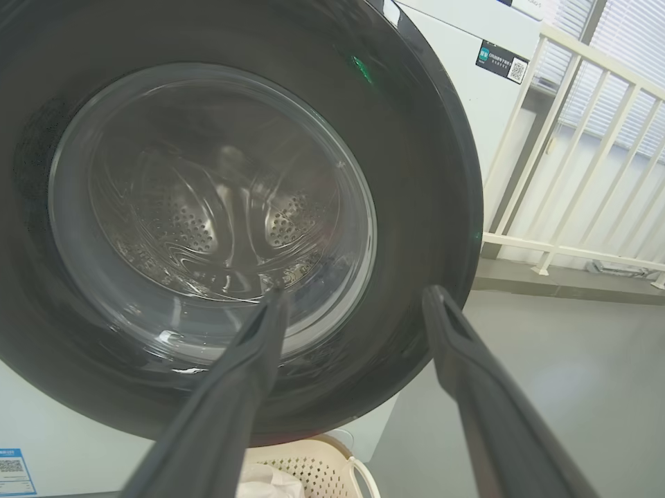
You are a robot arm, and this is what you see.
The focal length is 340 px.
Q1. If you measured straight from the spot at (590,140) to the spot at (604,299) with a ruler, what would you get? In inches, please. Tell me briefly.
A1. The real-world distance between the spot at (590,140) and the spot at (604,299) is approximately 35.1 inches.

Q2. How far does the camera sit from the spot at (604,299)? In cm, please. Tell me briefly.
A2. The camera is separated from the spot at (604,299) by 171.7 centimetres.

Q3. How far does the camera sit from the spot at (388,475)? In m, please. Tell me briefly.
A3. The spot at (388,475) is at a depth of 0.641 metres.

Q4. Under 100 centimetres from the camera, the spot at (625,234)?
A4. nope

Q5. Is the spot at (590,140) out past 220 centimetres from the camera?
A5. nope

